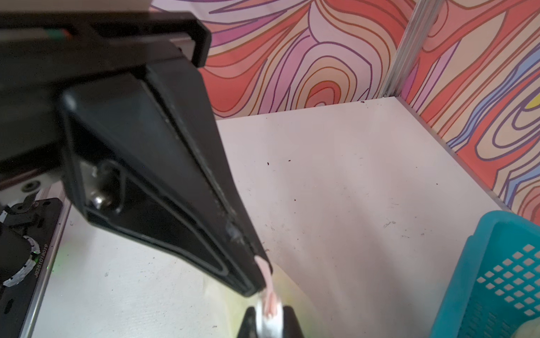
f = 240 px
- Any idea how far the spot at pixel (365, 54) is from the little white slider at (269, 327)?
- about 63.6 centimeters
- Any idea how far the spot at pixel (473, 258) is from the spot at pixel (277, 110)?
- about 49.6 centimeters
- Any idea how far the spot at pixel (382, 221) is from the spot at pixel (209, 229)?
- about 36.7 centimeters
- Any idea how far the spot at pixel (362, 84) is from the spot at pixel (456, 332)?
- about 56.9 centimeters
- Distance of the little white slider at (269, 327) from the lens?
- about 7.9 centimeters
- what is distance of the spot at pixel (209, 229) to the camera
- about 8.4 centimeters
